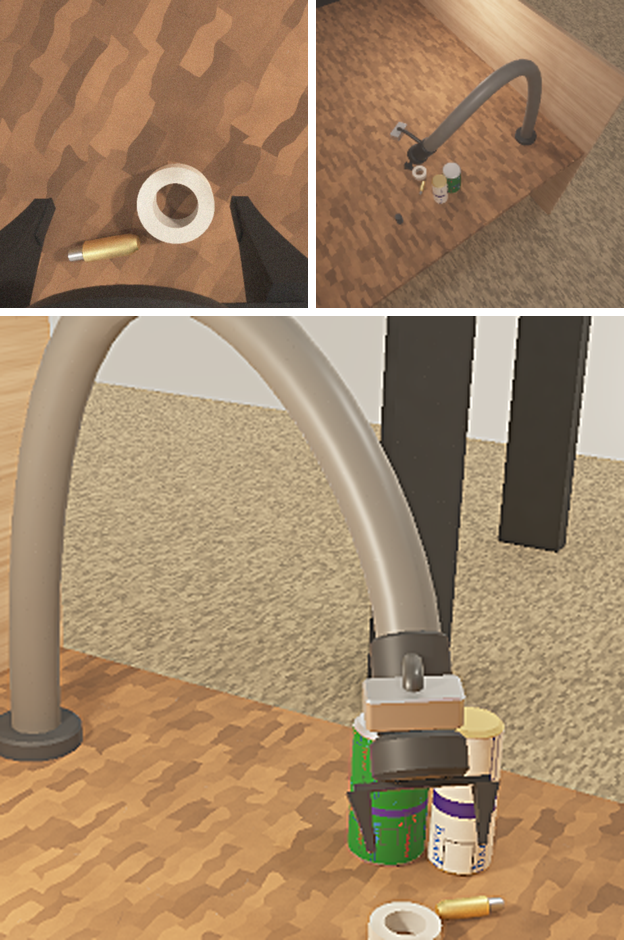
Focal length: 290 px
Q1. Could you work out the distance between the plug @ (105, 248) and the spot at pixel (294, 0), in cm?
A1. roughly 22.3 centimeters

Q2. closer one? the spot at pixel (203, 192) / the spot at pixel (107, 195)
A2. the spot at pixel (203, 192)

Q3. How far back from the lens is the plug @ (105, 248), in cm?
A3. roughly 21.4 centimeters

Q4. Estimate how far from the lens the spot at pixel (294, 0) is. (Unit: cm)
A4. roughly 19.1 centimeters

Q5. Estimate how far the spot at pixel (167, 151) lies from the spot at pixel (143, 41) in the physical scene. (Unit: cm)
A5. roughly 8.2 centimeters

